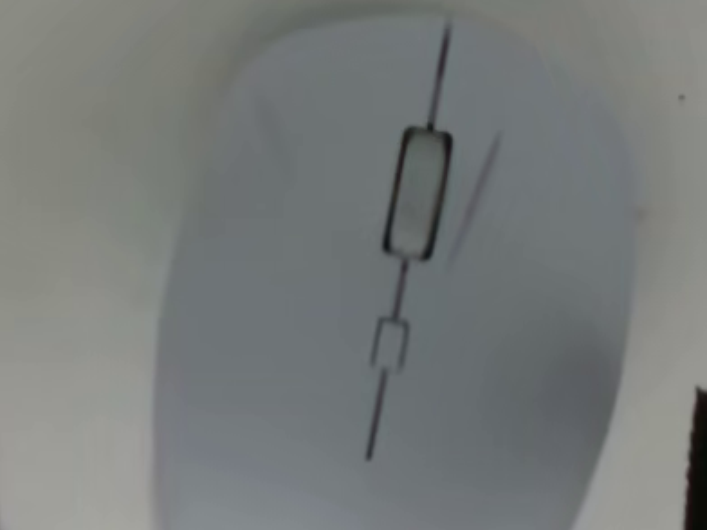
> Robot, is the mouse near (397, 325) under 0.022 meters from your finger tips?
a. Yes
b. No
b
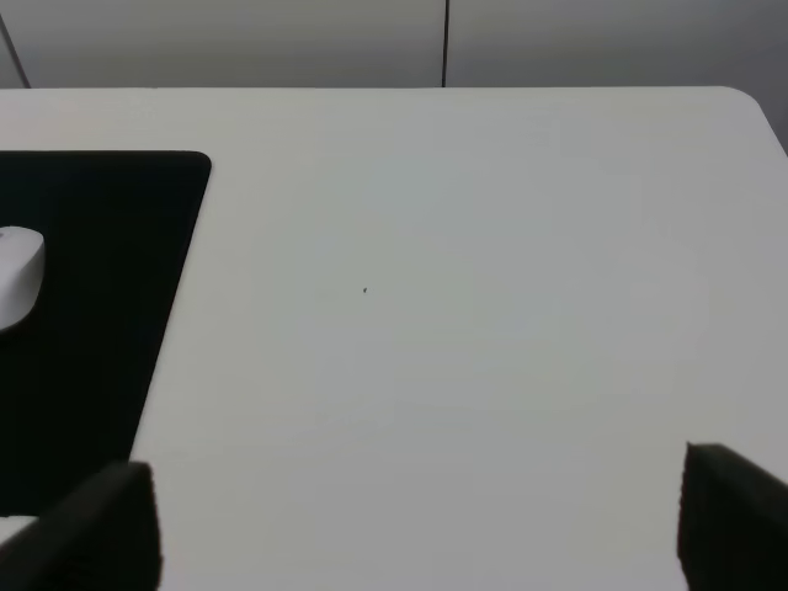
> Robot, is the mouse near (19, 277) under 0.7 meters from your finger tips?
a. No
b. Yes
b
